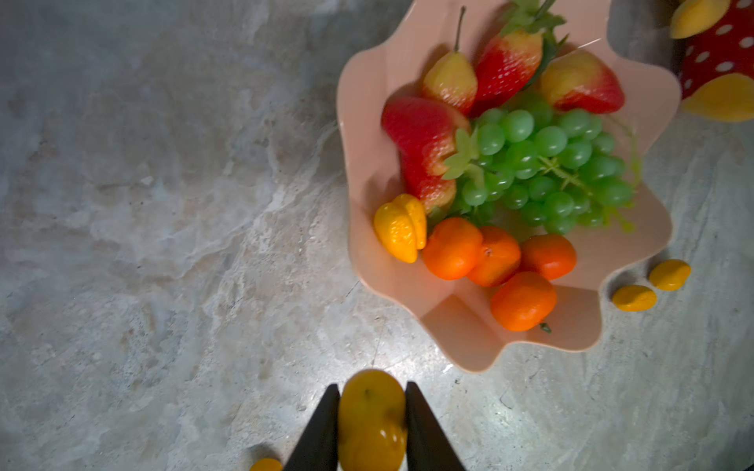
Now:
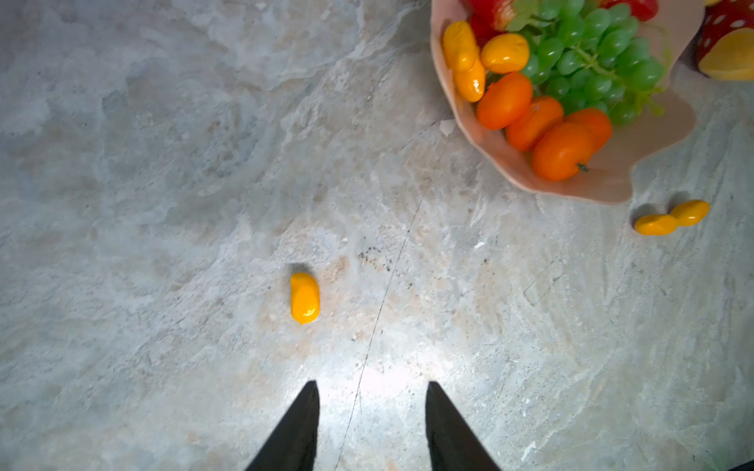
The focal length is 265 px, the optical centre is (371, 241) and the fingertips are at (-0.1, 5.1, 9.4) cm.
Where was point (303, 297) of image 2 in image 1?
out of view
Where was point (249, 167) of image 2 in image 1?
[179, 366]
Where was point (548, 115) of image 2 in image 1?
[504, 261]
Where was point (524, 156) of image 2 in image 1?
[484, 292]
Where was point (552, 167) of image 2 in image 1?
[514, 324]
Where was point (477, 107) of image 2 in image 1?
[424, 254]
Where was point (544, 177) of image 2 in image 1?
[506, 328]
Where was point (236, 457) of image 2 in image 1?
out of view
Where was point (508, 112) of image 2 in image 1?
[460, 267]
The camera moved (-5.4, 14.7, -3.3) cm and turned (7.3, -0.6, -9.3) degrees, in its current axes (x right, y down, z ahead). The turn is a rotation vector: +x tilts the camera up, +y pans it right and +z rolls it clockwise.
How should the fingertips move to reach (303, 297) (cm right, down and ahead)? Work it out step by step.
In image 1: out of view, so can't triangulate
Depth ≈ 21.0 cm
Right of the camera ≈ -5.4 cm
Down from the camera ≈ 4.1 cm
Offset = (right, down, depth) − fingertips = (-5.4, 4.1, 21.0) − (-0.1, 5.1, 9.4) = (-5.3, -1.0, 11.6) cm
Would the fingertips close on that exact spot? no
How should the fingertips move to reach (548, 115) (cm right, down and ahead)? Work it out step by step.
In image 1: (504, 261)
Lens distortion: small
Without the rotation = (504, 261) rotated by (-7.3, 0.6, 9.3) degrees = (503, 318)
Disparity in y = 318 − 115 = 203 px
Pixels from centre = 318 − 241 = 77 px
Depth = (focal length × move down − pixels from centre × move ahead) ÷ disparity = (265 × 14.7 − 77 × (-3.3)) ÷ 203 = (3895.5 − (-254.1)) ÷ 203 = 4149.6 ÷ 203 = 20.4 cm
Right of the camera ≈ 13.7 cm
Down from the camera ≈ -9.1 cm
Offset = (right, down, depth) − fingertips = (13.7, -9.1, 20.4) − (-0.1, 5.1, 9.4) = (13.8, -14.2, 11.0) cm
Would the fingertips close on that exact spot? no
